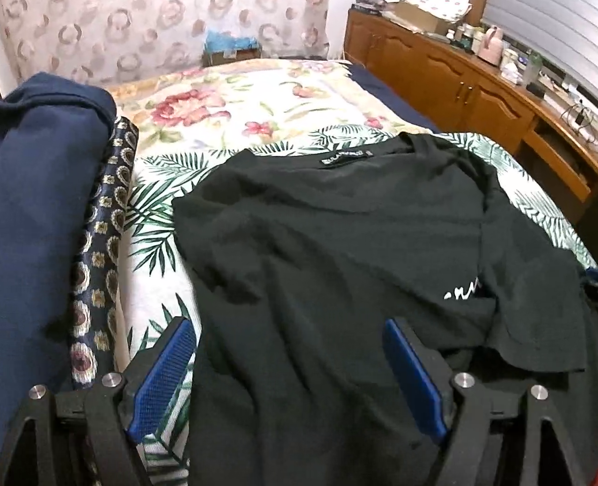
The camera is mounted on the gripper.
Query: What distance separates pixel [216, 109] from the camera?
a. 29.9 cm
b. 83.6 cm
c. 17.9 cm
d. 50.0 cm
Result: b. 83.6 cm
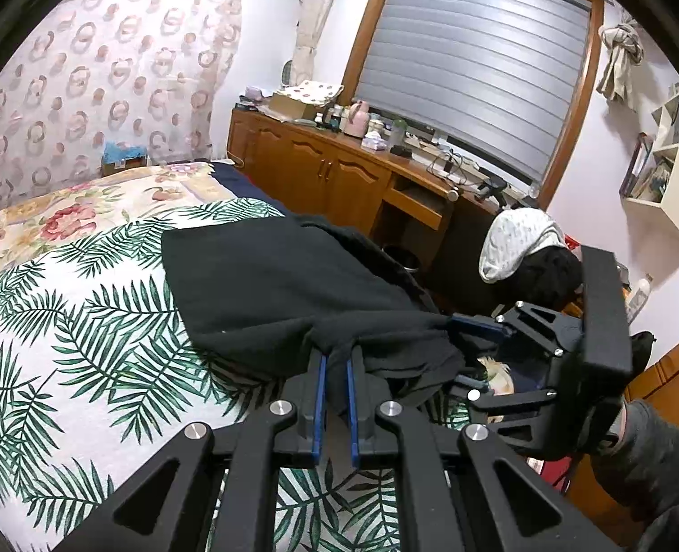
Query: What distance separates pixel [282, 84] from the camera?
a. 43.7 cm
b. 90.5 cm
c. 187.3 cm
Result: c. 187.3 cm
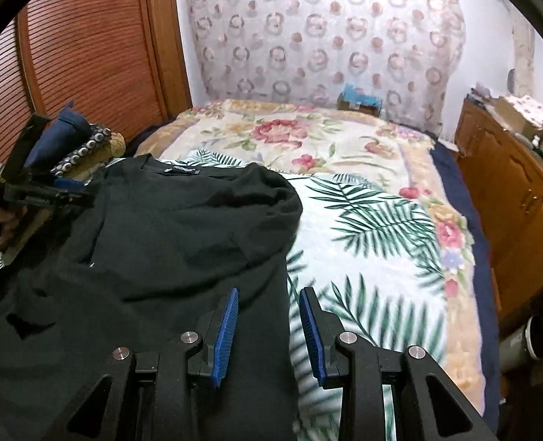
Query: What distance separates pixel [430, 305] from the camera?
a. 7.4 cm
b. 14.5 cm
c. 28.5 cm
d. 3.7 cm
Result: b. 14.5 cm
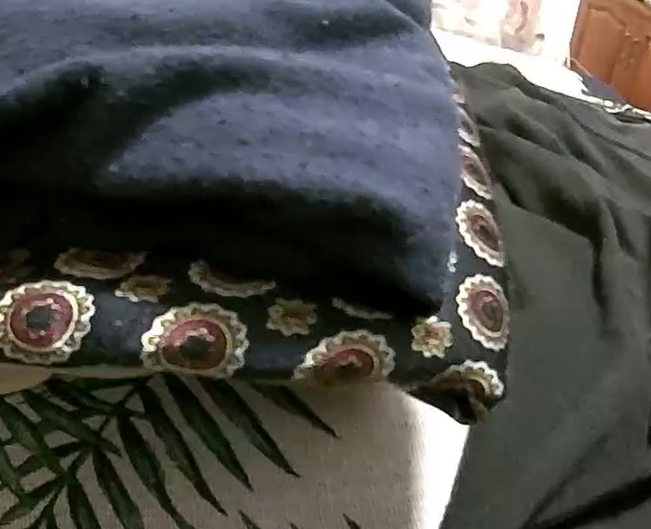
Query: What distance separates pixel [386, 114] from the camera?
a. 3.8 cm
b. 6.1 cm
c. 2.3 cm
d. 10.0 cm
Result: d. 10.0 cm
